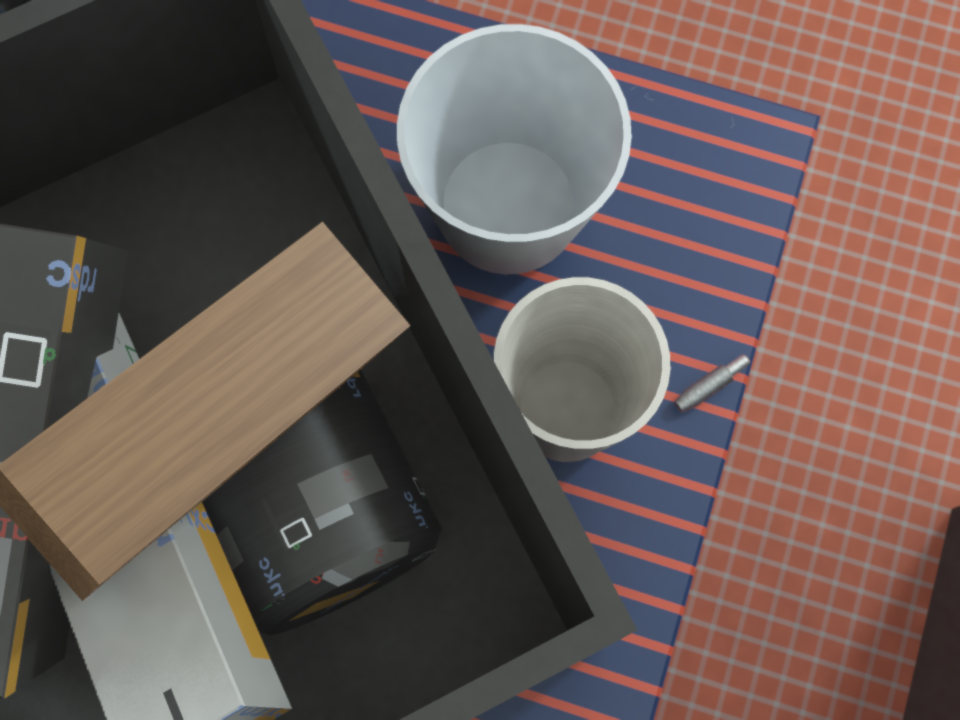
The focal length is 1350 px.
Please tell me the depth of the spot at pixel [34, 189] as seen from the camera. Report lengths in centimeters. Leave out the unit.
59.9
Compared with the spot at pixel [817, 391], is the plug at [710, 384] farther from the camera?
no
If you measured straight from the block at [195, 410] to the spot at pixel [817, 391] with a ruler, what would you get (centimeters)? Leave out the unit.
96.9
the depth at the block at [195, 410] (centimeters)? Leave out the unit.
42.4
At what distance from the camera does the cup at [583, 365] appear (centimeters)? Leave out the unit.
58.1
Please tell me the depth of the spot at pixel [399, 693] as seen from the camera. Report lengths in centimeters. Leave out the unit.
54.8
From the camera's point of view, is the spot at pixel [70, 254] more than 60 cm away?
no
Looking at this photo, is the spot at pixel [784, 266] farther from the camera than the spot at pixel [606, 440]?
yes
